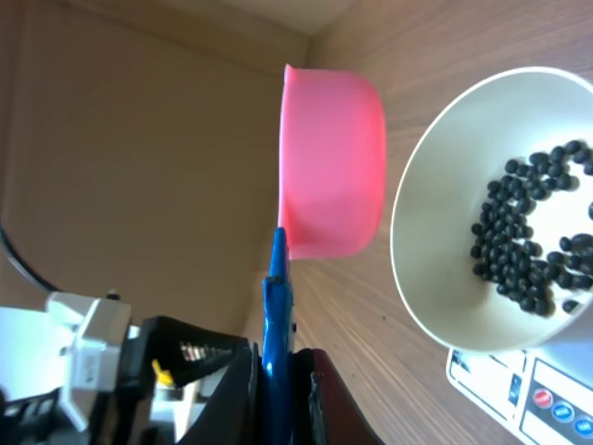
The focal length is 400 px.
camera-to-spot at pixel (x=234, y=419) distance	6.2 cm
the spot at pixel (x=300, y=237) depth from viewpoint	13.8 cm
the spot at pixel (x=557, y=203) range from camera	26.0 cm
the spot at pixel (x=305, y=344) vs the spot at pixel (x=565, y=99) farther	the spot at pixel (x=305, y=344)
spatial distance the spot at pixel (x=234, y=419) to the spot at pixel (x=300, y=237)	8.0 cm
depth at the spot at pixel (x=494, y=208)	30.0 cm
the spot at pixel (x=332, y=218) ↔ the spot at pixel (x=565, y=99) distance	17.6 cm
